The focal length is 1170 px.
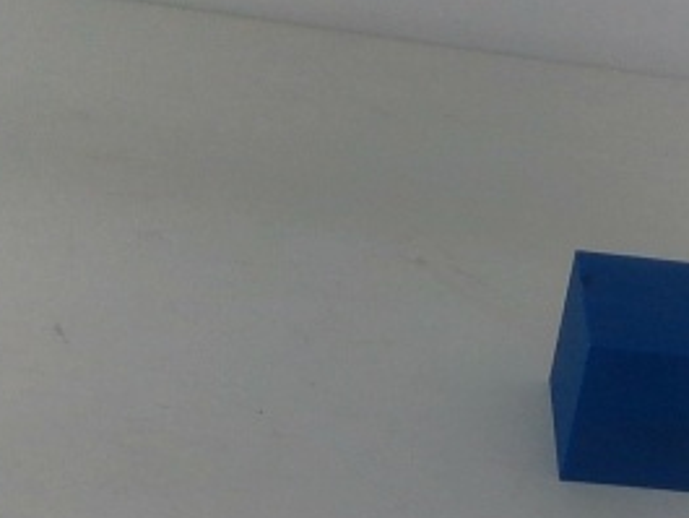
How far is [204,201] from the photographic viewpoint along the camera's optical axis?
472mm

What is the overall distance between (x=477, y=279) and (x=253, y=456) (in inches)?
5.09

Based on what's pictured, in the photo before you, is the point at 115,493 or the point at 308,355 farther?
the point at 308,355

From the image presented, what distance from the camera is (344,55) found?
606mm

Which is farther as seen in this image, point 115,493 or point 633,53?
point 633,53

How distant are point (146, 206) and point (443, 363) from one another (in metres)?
0.139

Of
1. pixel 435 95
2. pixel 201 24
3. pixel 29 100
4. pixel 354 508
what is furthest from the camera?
pixel 201 24

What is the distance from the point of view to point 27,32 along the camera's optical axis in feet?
1.928

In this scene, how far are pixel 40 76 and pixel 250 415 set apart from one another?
24.6 centimetres

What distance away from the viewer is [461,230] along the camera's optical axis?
1.545 feet

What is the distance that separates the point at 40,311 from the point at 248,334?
0.069m

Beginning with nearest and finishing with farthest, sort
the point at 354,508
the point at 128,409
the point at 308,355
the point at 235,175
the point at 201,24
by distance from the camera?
the point at 354,508 → the point at 128,409 → the point at 308,355 → the point at 235,175 → the point at 201,24

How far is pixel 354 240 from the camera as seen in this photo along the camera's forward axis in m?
0.458

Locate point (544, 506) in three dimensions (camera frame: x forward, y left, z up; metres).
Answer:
(0.342, -0.059, -0.073)

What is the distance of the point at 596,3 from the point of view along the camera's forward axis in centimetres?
61.0

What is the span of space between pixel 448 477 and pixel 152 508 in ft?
0.284

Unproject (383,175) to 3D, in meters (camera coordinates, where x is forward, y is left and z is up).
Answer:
(0.505, -0.017, 0.035)

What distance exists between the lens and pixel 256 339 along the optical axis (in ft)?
1.313

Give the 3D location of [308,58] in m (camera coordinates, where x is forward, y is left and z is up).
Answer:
(0.598, 0.018, 0.099)

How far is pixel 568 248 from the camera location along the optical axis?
0.466 meters

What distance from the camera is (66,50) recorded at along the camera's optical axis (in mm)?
576

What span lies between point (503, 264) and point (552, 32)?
213 millimetres

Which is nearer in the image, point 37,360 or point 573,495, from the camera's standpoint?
point 573,495
